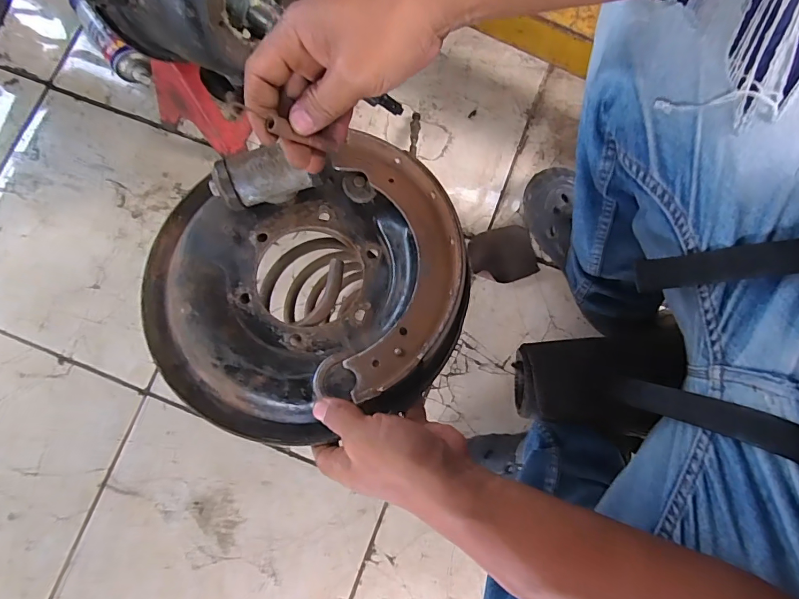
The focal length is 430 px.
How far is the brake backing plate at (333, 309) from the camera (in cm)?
35.8
